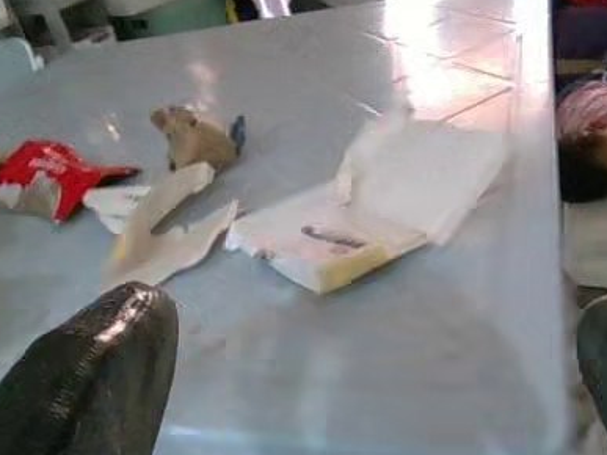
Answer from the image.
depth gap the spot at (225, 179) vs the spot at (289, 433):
229 mm
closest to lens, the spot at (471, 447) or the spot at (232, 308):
The spot at (471, 447)
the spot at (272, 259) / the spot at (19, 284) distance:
183 mm
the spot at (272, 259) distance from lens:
345 mm
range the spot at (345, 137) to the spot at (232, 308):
215 mm
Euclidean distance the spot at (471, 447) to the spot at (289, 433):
72 mm
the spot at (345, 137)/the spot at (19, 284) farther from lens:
The spot at (345, 137)
